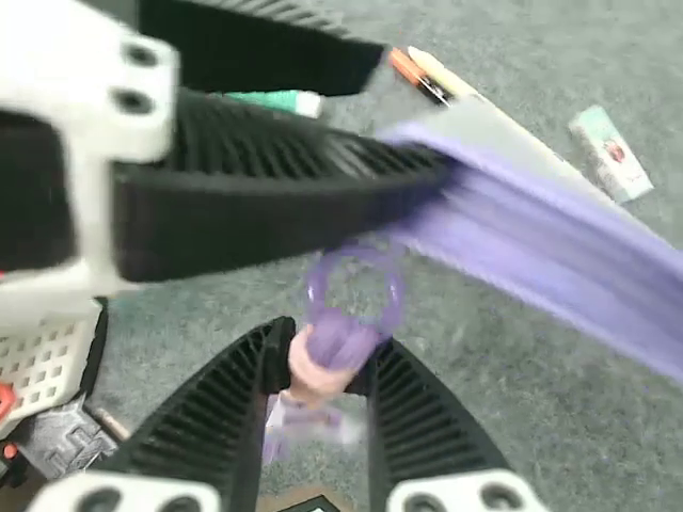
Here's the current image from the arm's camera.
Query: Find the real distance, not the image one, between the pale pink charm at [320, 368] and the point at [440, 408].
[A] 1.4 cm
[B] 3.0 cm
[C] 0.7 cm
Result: B
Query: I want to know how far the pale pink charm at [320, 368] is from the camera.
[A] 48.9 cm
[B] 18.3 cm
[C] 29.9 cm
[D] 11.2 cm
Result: D
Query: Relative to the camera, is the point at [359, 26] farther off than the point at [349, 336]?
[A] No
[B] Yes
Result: B
